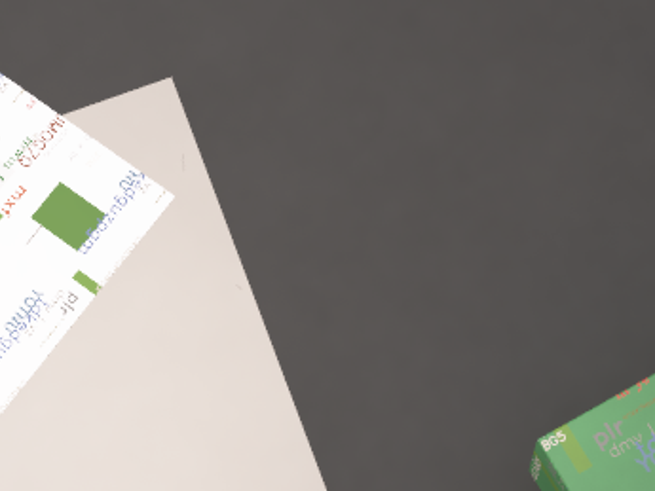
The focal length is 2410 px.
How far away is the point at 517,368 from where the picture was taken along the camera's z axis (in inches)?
54.40

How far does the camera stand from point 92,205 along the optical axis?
1416 millimetres

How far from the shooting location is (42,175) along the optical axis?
142.3 centimetres

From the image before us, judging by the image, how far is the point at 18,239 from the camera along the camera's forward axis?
141.1 cm

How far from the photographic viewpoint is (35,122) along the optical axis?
1433mm

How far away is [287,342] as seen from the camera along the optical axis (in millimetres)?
1389

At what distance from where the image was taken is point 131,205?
4.645ft

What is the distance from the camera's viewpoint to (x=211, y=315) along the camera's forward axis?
1394 mm

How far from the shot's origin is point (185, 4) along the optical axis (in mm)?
1455
